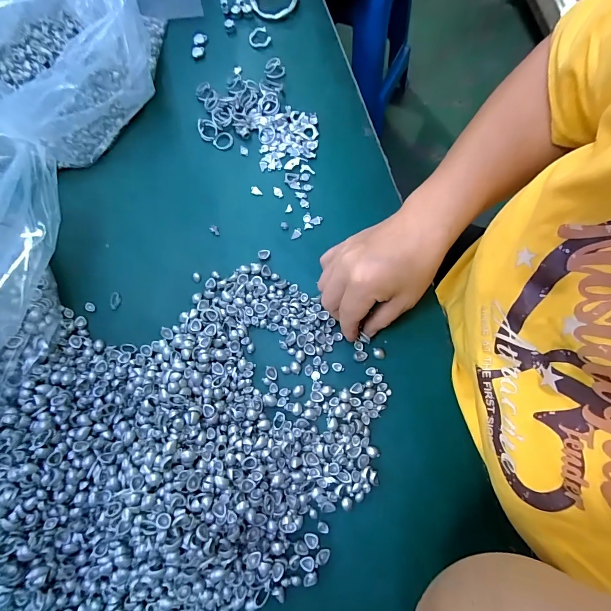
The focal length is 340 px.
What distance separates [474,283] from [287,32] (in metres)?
0.400

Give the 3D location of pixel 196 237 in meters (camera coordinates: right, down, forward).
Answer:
(-0.114, -0.070, 0.365)

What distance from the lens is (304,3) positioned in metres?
0.438

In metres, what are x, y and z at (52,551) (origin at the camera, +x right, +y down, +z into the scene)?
(-0.196, 0.192, 0.260)

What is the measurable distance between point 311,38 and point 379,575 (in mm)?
571

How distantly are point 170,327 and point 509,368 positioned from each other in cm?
29.2

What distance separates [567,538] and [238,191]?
38.2 centimetres

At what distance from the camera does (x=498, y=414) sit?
0.661ft

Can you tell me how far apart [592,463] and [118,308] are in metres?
0.387

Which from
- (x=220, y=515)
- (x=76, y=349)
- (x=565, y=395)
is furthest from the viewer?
(x=76, y=349)

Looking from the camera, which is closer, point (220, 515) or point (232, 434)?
point (220, 515)

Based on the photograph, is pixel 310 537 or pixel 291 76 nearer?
pixel 310 537

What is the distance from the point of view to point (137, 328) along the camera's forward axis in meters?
0.342

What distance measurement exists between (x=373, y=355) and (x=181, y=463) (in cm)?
18.8

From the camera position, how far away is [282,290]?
335 mm

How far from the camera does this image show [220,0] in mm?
441

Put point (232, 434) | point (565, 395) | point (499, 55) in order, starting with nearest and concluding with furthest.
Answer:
point (565, 395)
point (232, 434)
point (499, 55)

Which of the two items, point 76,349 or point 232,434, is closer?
point 232,434

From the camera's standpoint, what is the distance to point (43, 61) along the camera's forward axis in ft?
1.216

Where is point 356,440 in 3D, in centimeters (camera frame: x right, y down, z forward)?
(4.6, 12.0, 29.0)

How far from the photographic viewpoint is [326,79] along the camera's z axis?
16.16 inches

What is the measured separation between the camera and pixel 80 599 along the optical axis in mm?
263

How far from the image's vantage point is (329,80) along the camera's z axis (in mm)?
410
